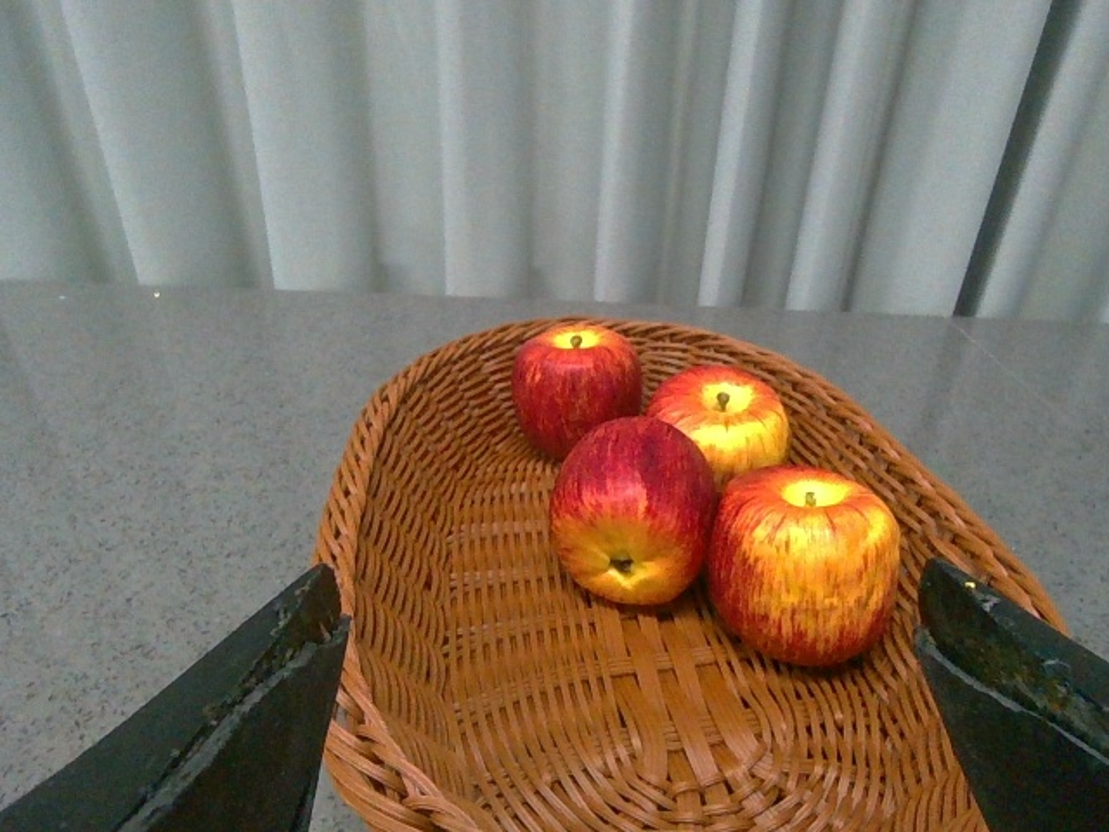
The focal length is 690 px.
Question: Is one of the apples's width bigger than 30 millimeters? Return JSON.
Answer: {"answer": true}

